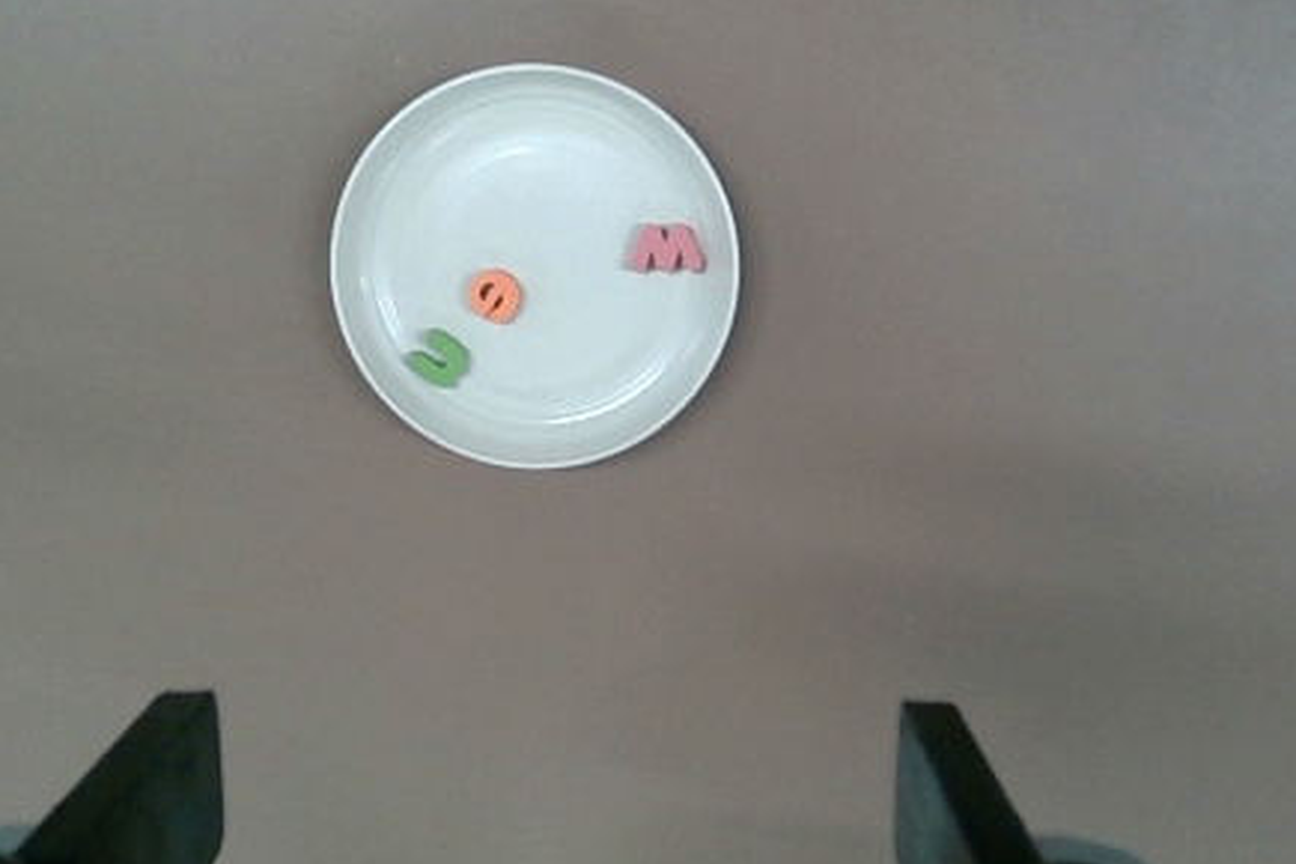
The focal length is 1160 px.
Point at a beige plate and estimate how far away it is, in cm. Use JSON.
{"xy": [549, 153], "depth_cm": 57.0}
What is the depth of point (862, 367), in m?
0.59
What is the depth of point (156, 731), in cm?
13.6
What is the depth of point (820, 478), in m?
0.60
